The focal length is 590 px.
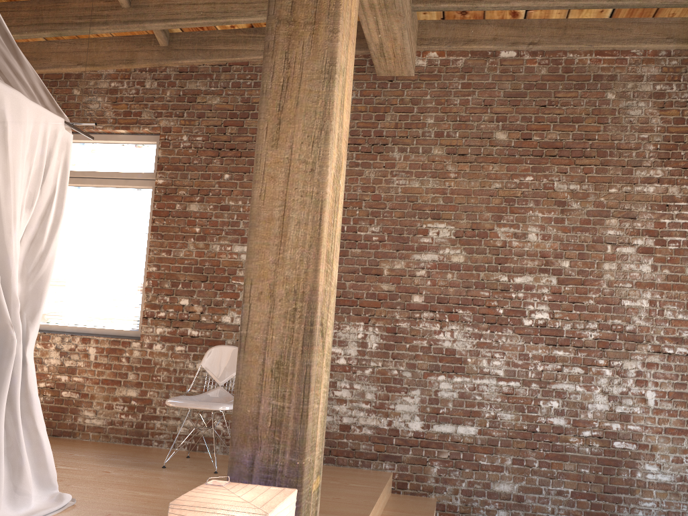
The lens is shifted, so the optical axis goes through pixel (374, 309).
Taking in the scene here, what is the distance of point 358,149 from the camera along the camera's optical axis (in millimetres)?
4841

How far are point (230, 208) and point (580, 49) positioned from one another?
3.06 metres

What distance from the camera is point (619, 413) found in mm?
4418

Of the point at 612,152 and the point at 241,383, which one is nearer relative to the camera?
the point at 241,383

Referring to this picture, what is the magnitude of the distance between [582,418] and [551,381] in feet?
1.13

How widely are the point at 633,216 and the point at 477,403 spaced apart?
1.84m

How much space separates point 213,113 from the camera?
5049 millimetres

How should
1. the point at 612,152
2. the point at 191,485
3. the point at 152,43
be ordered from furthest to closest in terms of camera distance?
the point at 152,43, the point at 612,152, the point at 191,485

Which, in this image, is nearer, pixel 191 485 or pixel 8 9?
pixel 191 485

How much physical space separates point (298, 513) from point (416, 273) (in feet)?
9.46

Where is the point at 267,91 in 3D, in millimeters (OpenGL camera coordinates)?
(-394, 804, -2189)

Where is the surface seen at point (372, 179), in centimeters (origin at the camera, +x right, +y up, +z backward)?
(-1, 106, -482)

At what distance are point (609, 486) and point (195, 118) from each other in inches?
176

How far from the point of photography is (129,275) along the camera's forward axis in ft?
17.0

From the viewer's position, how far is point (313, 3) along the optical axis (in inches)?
86.0

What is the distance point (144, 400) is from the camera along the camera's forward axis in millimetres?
4979

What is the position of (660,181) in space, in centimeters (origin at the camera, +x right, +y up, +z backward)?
(216, 96, -448)

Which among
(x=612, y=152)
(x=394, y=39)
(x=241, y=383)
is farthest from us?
(x=612, y=152)

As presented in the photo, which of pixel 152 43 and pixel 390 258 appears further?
pixel 152 43

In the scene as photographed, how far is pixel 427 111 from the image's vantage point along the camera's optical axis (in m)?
4.78

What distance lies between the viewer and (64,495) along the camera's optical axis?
322cm

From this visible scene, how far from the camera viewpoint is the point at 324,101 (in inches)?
84.8

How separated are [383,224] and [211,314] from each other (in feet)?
5.30
